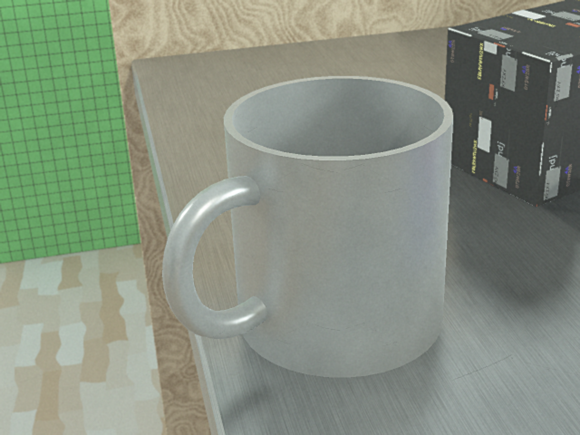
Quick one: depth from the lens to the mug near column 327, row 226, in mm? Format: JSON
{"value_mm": 291}
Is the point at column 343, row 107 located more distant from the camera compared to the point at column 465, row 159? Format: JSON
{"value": false}
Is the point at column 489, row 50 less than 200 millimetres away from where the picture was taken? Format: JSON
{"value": false}
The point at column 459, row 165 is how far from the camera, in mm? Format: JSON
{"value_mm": 469}
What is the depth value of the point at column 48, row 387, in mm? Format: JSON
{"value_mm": 1448}
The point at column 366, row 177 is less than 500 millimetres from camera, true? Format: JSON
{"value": true}
